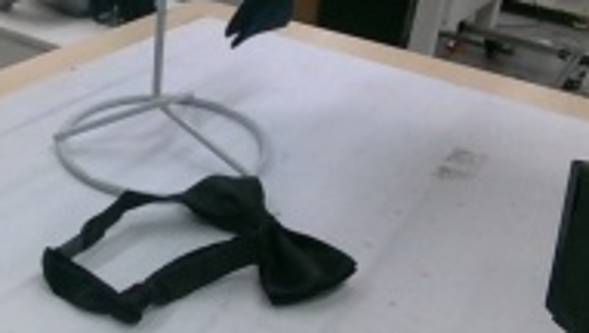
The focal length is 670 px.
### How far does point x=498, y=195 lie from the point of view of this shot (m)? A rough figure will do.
0.43 m.

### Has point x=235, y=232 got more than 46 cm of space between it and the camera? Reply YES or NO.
NO.

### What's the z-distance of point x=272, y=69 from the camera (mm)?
569 mm.

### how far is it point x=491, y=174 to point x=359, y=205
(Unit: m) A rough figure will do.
0.11 m.

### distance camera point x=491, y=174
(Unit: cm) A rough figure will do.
46 cm.

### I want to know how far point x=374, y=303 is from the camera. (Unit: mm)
326 mm.

